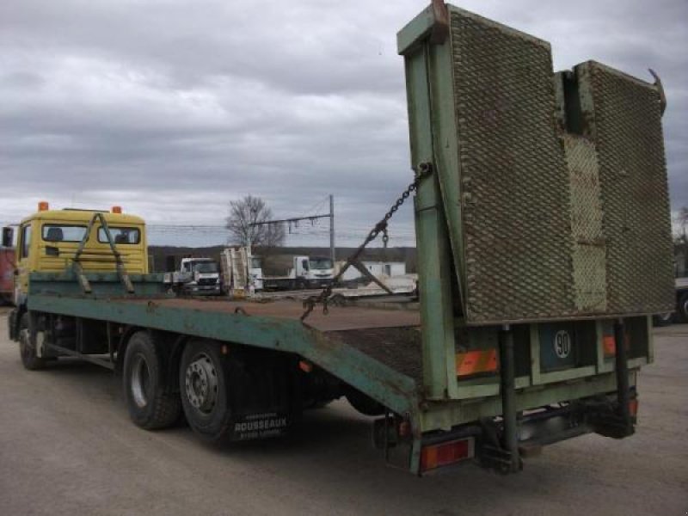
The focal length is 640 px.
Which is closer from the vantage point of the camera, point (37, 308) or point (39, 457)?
point (39, 457)

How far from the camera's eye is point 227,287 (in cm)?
3014

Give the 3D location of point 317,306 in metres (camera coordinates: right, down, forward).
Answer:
(-0.30, 0.56, 7.37)

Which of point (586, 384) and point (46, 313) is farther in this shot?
point (46, 313)

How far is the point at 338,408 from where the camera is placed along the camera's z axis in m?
7.79

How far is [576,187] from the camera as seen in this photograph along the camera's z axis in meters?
4.12

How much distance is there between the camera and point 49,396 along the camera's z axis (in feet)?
28.4

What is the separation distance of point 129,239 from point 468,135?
908 cm

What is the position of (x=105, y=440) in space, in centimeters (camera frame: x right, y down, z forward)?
(-233, 178, 623)

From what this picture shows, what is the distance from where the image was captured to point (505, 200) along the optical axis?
3.73 metres

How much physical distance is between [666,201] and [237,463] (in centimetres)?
406

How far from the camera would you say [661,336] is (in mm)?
15336

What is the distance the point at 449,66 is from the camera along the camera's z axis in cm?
357

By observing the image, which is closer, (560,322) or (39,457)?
(560,322)

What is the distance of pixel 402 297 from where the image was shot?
8.84 metres

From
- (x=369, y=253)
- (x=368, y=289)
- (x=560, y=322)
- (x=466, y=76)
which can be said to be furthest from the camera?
(x=369, y=253)

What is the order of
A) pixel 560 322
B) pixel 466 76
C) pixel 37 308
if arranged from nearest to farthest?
1. pixel 466 76
2. pixel 560 322
3. pixel 37 308

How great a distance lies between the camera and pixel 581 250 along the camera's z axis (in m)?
4.11

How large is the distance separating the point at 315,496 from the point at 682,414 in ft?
15.2

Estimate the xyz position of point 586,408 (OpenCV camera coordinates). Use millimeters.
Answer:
(1771, 1098, 4668)

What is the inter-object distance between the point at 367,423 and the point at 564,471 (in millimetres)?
2397

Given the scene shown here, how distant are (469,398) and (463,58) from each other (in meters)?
1.95

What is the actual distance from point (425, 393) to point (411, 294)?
527cm
